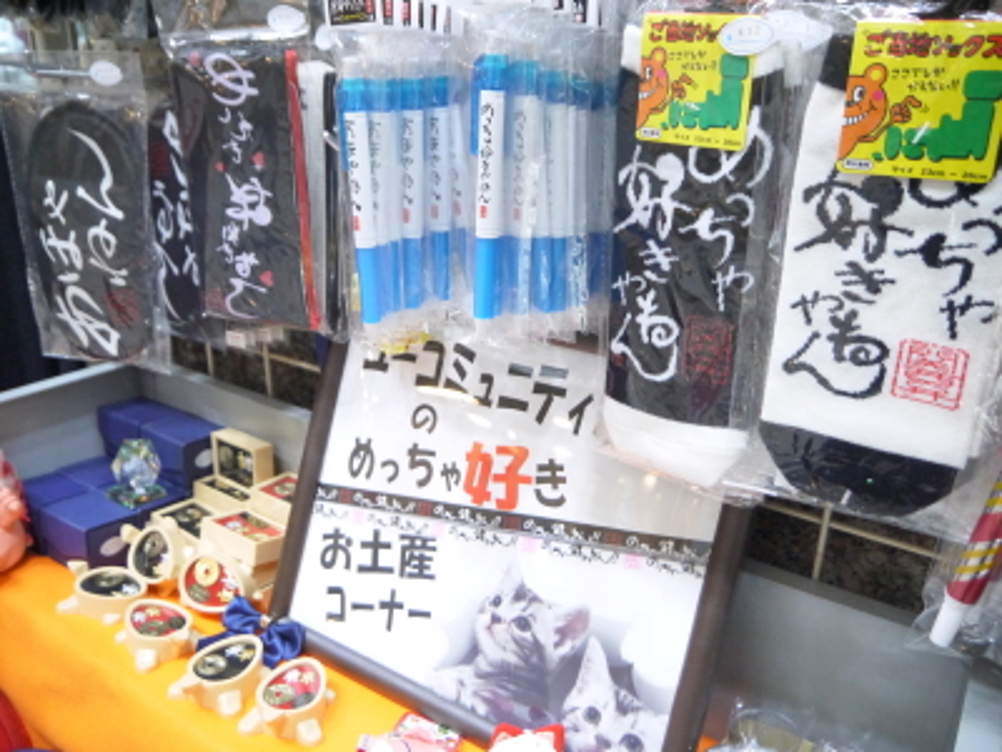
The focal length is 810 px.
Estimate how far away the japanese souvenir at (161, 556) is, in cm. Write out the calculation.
Edge pixels: (161, 517), (161, 594)
Physical size ~ 6.4 cm
Apparent size = 594 - 517 = 77 px
Distance from the camera = focal length * physical size / apparent size = 810 * 6.4 / 77 = 67.3 cm
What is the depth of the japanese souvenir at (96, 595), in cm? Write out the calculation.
Edge pixels: (57, 609), (146, 585)
Physical size ~ 7.1 cm
Apparent size = sqrt((146 - 57)**2 + (609 - 585)**2) = 92 px
Distance from the camera = focal length * physical size / apparent size = 810 * 7.1 / 92 = 62.5 cm
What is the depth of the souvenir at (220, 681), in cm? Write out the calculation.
Edge pixels: (170, 686), (257, 685)
Physical size ~ 6.0 cm
Apparent size = sqrt((257 - 170)**2 + (686 - 685)**2) = 87 px
Distance from the camera = focal length * physical size / apparent size = 810 * 6.0 / 87 = 55.9 cm
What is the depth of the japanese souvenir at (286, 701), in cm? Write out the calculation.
Edge pixels: (240, 732), (320, 662)
Physical size ~ 7.2 cm
Apparent size = sqrt((320 - 240)**2 + (732 - 662)**2) = 106 px
Distance from the camera = focal length * physical size / apparent size = 810 * 7.2 / 106 = 55.0 cm
